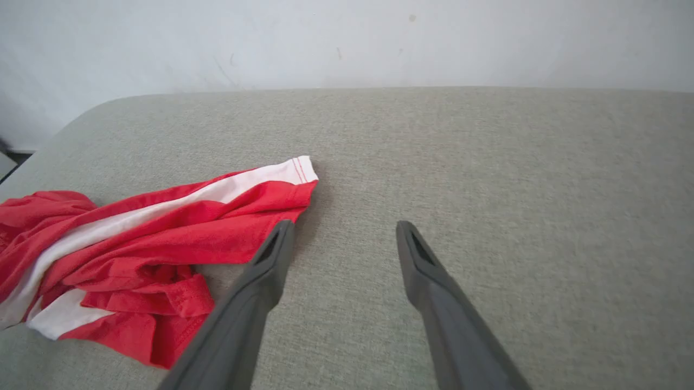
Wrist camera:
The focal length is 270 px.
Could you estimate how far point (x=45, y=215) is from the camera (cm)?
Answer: approx. 21.7 centimetres
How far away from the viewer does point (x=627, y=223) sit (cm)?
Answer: approx. 18.6 centimetres
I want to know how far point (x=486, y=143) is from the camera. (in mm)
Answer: approx. 255 millimetres
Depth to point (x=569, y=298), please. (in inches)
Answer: approx. 6.4 inches
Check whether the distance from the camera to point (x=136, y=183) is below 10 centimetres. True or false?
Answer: false
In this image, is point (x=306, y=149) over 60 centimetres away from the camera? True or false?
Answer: false
